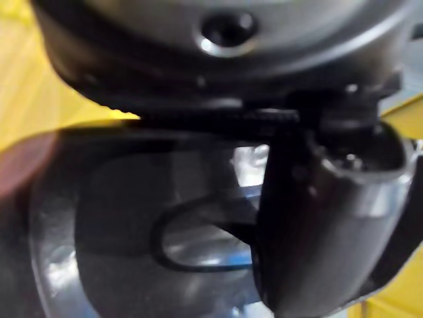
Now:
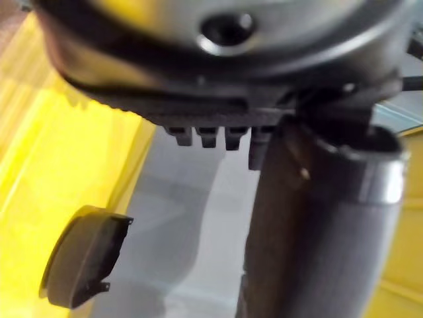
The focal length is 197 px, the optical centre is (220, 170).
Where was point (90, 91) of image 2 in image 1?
on the gripper
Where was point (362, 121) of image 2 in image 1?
on the gripper
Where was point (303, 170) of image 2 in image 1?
on the gripper
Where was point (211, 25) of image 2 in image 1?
on the gripper
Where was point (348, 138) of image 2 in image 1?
on the gripper
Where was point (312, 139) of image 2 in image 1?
on the gripper
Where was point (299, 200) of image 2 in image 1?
on the gripper
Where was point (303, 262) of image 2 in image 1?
on the gripper
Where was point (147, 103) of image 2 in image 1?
on the gripper
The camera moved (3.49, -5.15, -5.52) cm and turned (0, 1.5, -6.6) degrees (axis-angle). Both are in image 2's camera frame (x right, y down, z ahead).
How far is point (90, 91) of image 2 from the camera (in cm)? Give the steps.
Same point in image 1: it moves with the camera, so can't triangulate
Depth by eye ≈ 5.0 cm
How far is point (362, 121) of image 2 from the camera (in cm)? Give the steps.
Same point in image 1: it moves with the camera, so can't triangulate
Depth by eye ≈ 4.9 cm
